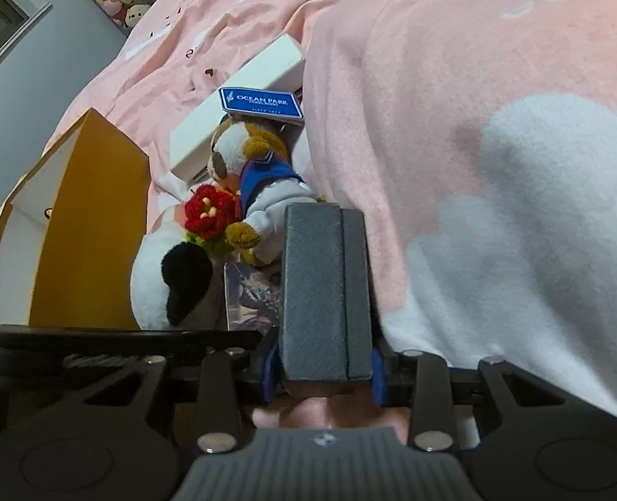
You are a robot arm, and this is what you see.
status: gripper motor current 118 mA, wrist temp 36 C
Question: How far is the point seen at (253,163) from me, looking through this camera? I need it in meters. Reply in plain English.
Answer: The depth is 0.240m.

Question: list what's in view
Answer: A dark block in the gripper, plush toys, a red crocheted flower, a blue Ocean Park tag, a white box, an open yellow-orange box and pink-and-white bedding.

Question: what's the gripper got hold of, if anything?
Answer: a dark grey rectangular block or box

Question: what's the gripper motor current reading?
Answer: 118 mA

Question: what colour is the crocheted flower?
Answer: red

Question: What's the range from the camera to the blue Ocean Park card seen at (261,104)? I need it in meters. Reply in plain English.
Answer: About 0.261m from the camera.

Question: Which of these is closer to the viewer: the open orange box seen at (86,232) or the grey box seen at (325,291)? Reply in plain English.
Answer: It's the grey box.

Question: Can you measure the spot at (177,225) to the blue Ocean Park card seen at (261,104)? I need it in meters. Reply in plain English.
Answer: Roughly 0.112m in a straight line.

